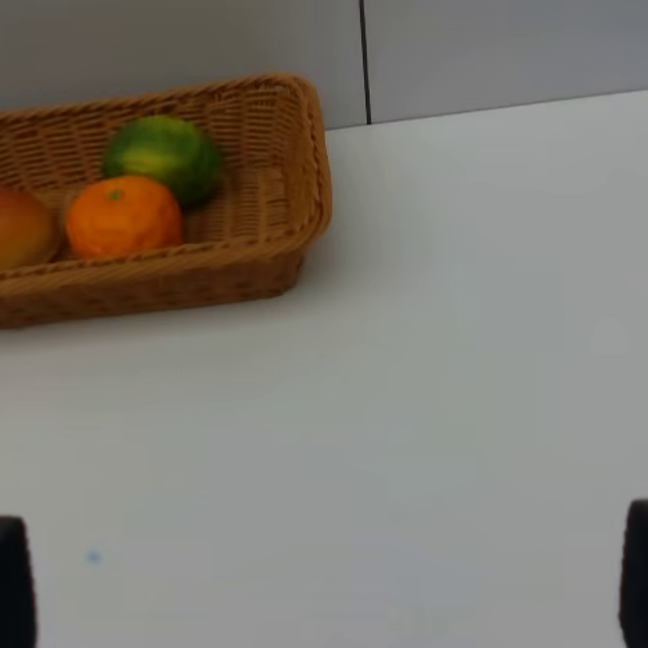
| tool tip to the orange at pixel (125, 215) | 430 mm |
